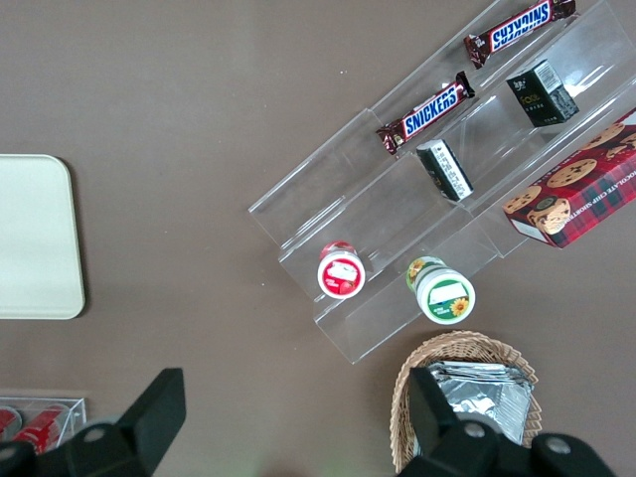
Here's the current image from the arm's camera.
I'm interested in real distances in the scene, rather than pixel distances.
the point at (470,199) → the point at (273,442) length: 512 millimetres
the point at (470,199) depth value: 474 millimetres
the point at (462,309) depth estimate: 368 millimetres
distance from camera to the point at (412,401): 135 millimetres
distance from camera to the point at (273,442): 670 millimetres
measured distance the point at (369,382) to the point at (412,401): 552 millimetres
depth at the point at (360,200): 585 millimetres
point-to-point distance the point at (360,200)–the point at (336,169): 58 millimetres
